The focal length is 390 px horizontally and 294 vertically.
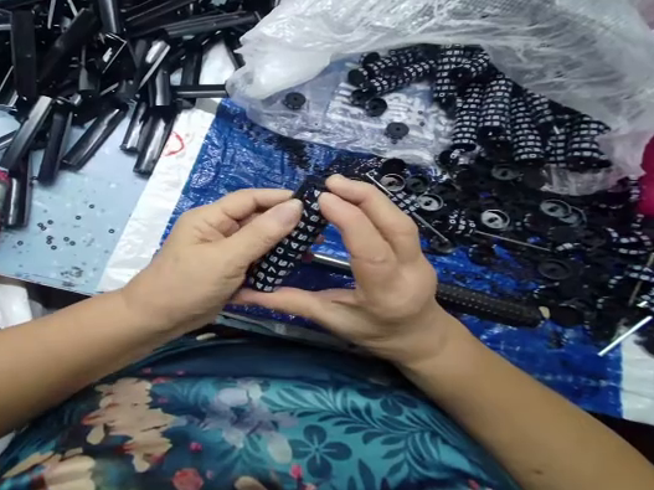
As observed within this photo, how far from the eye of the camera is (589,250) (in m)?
0.430

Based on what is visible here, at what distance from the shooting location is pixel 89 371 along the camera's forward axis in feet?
0.709

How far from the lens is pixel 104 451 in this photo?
0.216 meters

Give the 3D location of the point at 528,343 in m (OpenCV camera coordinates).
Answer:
(0.160, 0.103, 0.417)

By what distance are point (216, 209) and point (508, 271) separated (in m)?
0.298

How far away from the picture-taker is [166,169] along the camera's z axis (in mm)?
331

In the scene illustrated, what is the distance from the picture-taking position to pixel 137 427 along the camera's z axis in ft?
0.770

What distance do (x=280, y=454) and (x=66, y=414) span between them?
133mm

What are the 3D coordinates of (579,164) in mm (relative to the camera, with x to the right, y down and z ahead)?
(225, -104, 417)

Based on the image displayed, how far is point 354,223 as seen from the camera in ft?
0.690

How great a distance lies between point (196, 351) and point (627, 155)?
39.9cm

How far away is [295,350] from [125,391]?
5.53 inches

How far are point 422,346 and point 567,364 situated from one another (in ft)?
0.681

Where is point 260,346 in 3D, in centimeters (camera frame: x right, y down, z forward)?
(-6.0, 11.0, 35.2)

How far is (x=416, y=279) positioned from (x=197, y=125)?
0.260 metres

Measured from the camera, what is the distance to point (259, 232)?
0.217 meters

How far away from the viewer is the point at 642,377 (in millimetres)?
437

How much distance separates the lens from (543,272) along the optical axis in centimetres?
42.7
